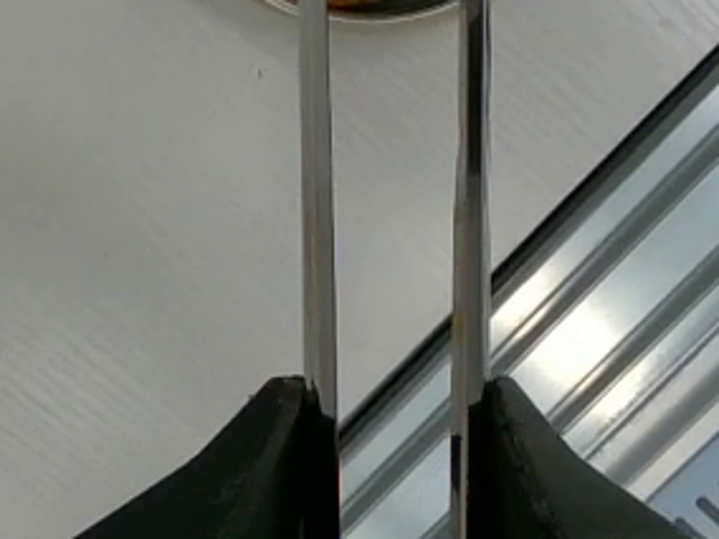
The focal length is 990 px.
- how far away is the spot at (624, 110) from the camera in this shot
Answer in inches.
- ~12.4 inches.
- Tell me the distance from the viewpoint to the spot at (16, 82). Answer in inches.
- ~12.3 inches.
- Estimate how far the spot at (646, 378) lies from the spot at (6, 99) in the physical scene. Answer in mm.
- ~230 millimeters.
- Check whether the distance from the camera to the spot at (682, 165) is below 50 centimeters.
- Yes.
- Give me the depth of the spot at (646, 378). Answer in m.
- ~0.338 meters.
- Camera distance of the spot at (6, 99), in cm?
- ~31.3 centimeters.
